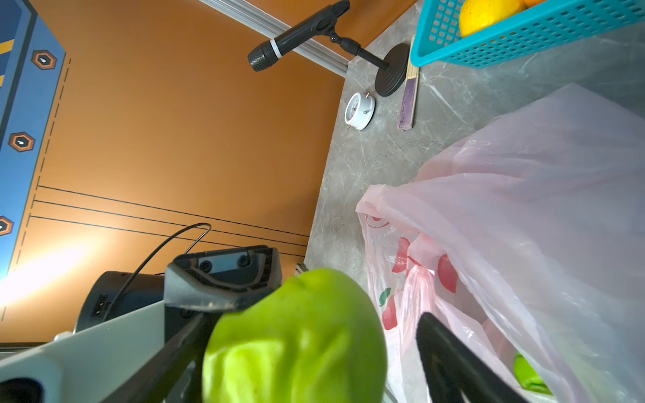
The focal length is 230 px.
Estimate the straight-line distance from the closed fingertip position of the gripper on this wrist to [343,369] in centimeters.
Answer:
2.6

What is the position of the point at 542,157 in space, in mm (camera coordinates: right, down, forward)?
(203, -32, 201)

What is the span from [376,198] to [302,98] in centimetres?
66.2

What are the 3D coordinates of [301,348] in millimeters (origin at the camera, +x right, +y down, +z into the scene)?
(-4, 47, 74)

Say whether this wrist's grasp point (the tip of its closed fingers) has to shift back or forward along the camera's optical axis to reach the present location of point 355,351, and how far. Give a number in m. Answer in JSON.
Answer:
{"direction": "back", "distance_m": 0.021}

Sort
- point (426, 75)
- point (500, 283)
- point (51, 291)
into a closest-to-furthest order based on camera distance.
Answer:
point (500, 283), point (426, 75), point (51, 291)

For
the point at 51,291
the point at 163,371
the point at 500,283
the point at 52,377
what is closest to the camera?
the point at 163,371

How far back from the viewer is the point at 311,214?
0.863m

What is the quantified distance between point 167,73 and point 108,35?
0.505 ft

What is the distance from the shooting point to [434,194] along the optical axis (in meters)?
0.225

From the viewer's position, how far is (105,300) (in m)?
0.180

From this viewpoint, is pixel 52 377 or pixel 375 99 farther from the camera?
pixel 375 99

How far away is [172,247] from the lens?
27.24 inches

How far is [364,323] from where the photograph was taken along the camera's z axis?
0.255ft

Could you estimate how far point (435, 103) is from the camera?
0.424m

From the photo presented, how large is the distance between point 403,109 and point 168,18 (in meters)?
0.718

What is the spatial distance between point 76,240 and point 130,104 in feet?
1.238

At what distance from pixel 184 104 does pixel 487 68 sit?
74.9 cm

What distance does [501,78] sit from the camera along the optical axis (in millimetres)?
325

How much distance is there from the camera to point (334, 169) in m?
0.750

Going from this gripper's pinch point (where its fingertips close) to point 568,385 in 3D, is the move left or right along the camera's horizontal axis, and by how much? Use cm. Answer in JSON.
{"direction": "right", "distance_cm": 13.9}

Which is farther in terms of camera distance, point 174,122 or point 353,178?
point 174,122

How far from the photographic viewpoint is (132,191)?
65.2 centimetres

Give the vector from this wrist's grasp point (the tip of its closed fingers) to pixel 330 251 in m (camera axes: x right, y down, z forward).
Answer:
(0.046, 0.100, 0.559)

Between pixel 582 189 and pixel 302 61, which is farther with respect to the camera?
pixel 302 61

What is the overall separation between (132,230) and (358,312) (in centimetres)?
79.7

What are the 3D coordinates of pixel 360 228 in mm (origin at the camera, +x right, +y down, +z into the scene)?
(110, 75, 548)
